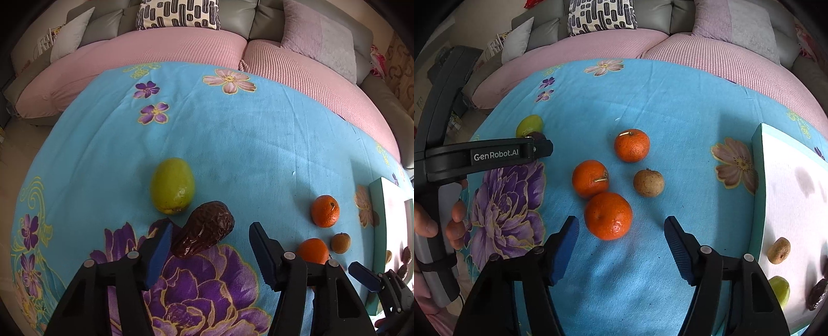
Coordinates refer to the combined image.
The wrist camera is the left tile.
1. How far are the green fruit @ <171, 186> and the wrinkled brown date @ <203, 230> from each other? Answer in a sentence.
The distance separating the green fruit @ <171, 186> and the wrinkled brown date @ <203, 230> is roughly 4.1 cm.
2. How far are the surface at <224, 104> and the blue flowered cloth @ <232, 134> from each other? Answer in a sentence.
The distance separating the surface at <224, 104> and the blue flowered cloth @ <232, 134> is roughly 5.7 cm.
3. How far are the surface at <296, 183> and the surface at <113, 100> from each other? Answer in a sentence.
The distance separating the surface at <296, 183> and the surface at <113, 100> is roughly 27.5 cm.
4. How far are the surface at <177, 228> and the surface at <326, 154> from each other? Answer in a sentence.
The distance separating the surface at <177, 228> and the surface at <326, 154> is roughly 22.4 cm.
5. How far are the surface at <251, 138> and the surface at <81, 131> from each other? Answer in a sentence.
The distance separating the surface at <251, 138> and the surface at <81, 131> is roughly 22.9 cm.
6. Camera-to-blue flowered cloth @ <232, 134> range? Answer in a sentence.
The blue flowered cloth @ <232, 134> sits 17.8 cm from the camera.
